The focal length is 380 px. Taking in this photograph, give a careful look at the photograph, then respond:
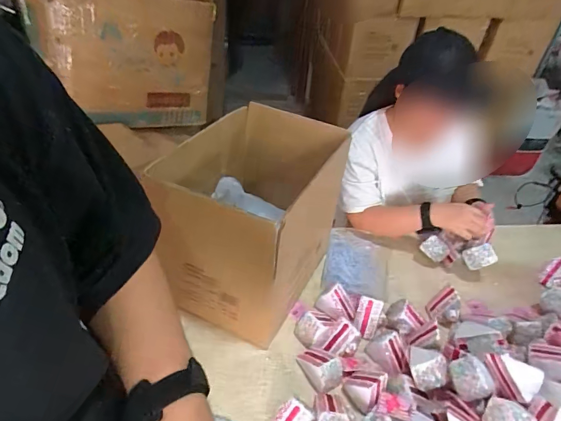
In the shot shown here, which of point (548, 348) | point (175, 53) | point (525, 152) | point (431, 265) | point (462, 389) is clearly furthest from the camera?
point (525, 152)

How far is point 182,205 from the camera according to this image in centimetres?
62.6

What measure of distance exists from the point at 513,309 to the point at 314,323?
1.641 ft

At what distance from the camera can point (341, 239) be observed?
3.459 ft

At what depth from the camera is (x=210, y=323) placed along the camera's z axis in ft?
2.68

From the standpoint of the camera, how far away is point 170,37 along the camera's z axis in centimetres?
171.4

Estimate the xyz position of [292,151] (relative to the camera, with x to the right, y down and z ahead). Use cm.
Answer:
(2.7, -13.0, 83.8)

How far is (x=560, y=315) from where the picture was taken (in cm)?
84.2

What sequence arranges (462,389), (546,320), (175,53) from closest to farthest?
(462,389)
(546,320)
(175,53)

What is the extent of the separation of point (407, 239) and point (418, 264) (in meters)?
0.07

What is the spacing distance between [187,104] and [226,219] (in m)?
1.33

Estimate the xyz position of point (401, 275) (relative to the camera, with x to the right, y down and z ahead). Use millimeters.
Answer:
(332, 178, 1052)

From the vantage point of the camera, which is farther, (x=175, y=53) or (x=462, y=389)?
(x=175, y=53)

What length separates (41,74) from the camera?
0.811ft

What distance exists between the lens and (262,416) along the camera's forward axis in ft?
2.33

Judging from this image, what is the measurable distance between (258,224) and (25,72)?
37.6 cm

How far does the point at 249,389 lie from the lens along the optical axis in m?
0.74

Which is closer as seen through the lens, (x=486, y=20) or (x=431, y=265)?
(x=431, y=265)

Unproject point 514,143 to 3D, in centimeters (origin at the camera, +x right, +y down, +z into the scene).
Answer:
(151.6, -43.4, 248.1)

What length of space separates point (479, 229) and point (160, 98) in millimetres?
1431

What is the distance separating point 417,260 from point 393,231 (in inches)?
3.80

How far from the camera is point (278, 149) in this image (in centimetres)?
84.3
